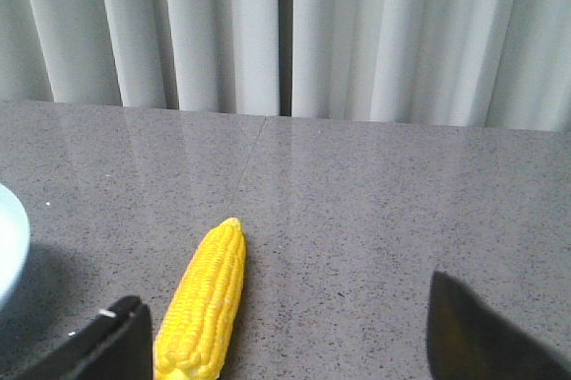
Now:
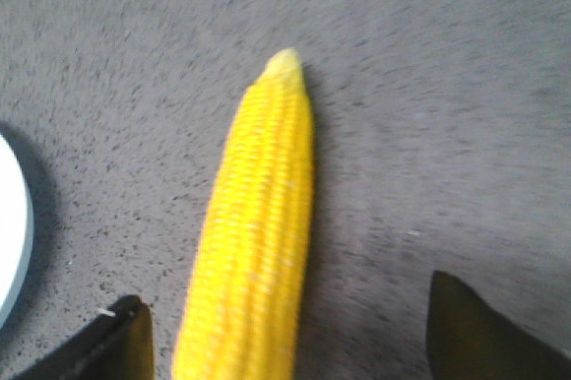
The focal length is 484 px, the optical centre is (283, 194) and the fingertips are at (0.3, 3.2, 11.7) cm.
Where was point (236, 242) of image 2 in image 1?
[197, 285]
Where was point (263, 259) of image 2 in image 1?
[213, 294]
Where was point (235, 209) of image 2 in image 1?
[199, 272]
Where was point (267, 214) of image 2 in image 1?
[217, 276]
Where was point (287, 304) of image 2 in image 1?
[226, 320]
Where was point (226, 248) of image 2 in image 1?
[192, 288]
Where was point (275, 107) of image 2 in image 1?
[226, 234]
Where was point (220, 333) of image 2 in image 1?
[185, 322]
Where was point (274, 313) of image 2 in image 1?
[218, 320]
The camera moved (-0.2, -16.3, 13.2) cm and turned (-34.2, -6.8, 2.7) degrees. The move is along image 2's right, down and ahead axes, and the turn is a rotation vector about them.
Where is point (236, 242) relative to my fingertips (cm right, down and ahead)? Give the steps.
In image 1: (197, 285)
Lens distortion: small
Without the rotation = (197, 285) rotated by (34.2, 6.8, -2.7) degrees = (250, -13)
Shift in y = -13 − 242 = -255 px
Pixels from centre = -13 − 194 = -207 px
Depth = (focal length × move down − pixels from centre × move ahead) / shift = (484 × (-16.3) − (-207) × 13.2) / (-255) = (-7889.2 − (-2732.4)) / (-255) = -5156.8 / (-255) = 20.2 cm
Right of the camera = (x − centre x) × depth / focal length = (236 − 283) × 20.2 / 484 = -2.0 cm
Down from the camera = (y − centre y) × depth / focal length = (242 − 194) × 20.2 / 484 = 2.0 cm
Offset = (right, down, depth) − fingertips = (-2.0, 2.0, 20.2) − (0.3, 3.2, 11.7) = (-2.3, -1.2, 8.5) cm
Would the fingertips close on that exact spot? no
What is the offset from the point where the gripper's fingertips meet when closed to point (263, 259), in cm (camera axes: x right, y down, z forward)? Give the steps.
In image 1: (213, 294)
Lens distortion: small
Without the rotation = (213, 294) rotated by (34.2, 6.8, -2.7) degrees = (268, -4)
Shift in y = -4 − 259 = -263 px
Pixels from centre = -4 − 194 = -198 px
Depth = (focal length × move down − pixels from centre × move ahead) / shift = (484 × (-16.3) − (-198) × 13.2) / (-263) = (-7889.2 − (-2613.6)) / (-263) = -5275.6 / (-263) = 20.1 cm
Right of the camera = (x − centre x) × depth / focal length = (263 − 283) × 20.1 / 484 = -0.8 cm
Down from the camera = (y − centre y) × depth / focal length = (259 − 194) × 20.1 / 484 = 2.7 cm
Offset = (right, down, depth) − fingertips = (-0.8, 2.7, 20.1) − (0.3, 3.2, 11.7) = (-1.1, -0.5, 8.4) cm
Would the fingertips close on that exact spot? no
